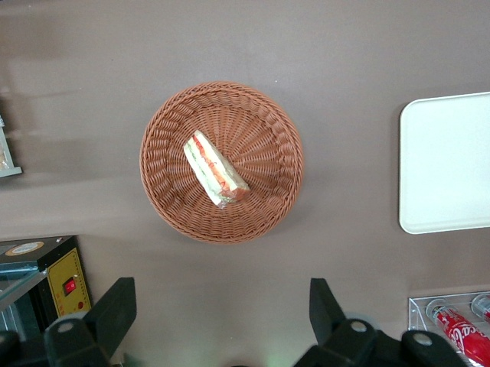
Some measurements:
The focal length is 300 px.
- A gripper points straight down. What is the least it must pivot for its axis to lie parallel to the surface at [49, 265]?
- ~2°.
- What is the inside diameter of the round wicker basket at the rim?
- ~27.7 cm.
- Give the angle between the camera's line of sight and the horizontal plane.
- ~77°.
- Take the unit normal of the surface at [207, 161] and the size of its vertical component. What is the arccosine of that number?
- ~40°.
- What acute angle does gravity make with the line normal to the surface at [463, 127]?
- ~0°.
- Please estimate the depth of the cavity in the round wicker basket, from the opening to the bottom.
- ~4.5 cm.
